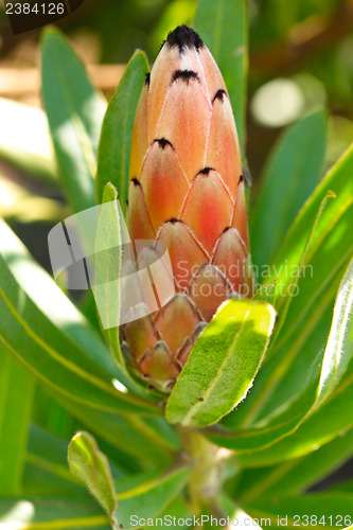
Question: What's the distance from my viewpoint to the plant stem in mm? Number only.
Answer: 301

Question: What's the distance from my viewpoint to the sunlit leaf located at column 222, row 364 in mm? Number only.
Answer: 234

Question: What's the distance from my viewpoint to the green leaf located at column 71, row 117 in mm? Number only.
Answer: 317

